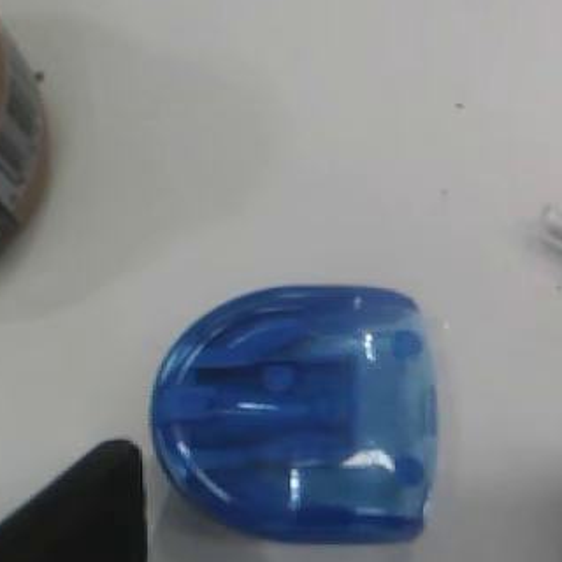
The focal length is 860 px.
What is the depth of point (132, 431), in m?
0.14
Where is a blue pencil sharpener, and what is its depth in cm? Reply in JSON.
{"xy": [294, 401], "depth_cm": 12.5}
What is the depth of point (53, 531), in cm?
9.1
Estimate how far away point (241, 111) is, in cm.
15.8
